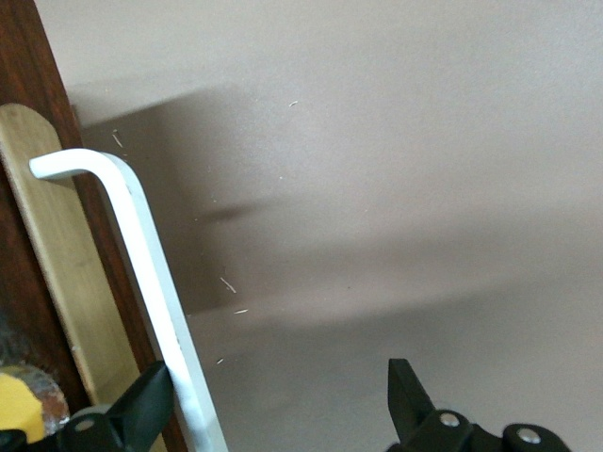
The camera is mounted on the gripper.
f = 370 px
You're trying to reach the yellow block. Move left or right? left
